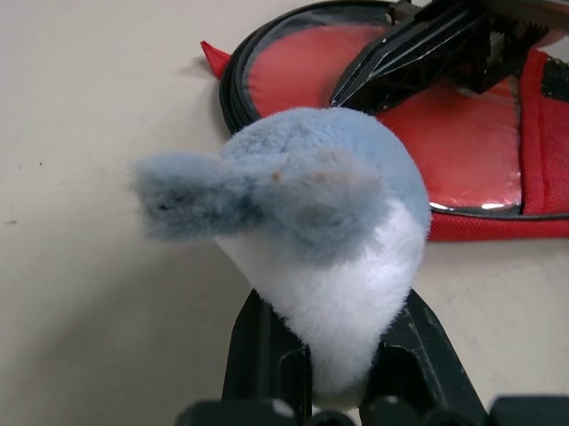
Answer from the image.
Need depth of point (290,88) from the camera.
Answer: 17.9 cm
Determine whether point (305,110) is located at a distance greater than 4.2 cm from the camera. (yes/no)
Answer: Yes
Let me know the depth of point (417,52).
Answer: 14.7 cm
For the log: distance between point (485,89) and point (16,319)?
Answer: 23.1 cm
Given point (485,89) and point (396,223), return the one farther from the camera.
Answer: Point (485,89)
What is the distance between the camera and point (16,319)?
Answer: 12.1 cm
